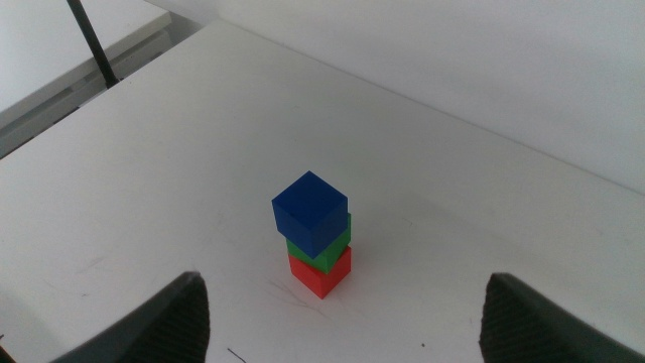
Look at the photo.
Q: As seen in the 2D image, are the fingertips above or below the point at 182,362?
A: above
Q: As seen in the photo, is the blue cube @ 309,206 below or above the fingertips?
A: above
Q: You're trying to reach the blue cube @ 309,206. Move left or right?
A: left
